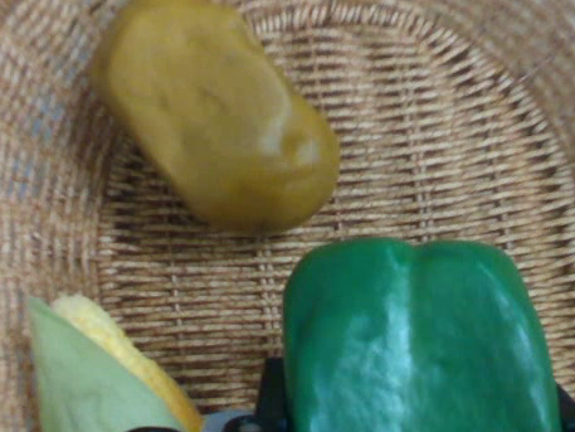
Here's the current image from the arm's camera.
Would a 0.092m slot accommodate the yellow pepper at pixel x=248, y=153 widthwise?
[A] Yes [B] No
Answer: A
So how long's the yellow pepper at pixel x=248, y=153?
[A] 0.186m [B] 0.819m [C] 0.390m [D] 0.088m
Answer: D
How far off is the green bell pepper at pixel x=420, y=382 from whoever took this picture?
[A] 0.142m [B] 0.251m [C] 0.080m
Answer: A
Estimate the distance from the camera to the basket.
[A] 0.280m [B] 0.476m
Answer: A
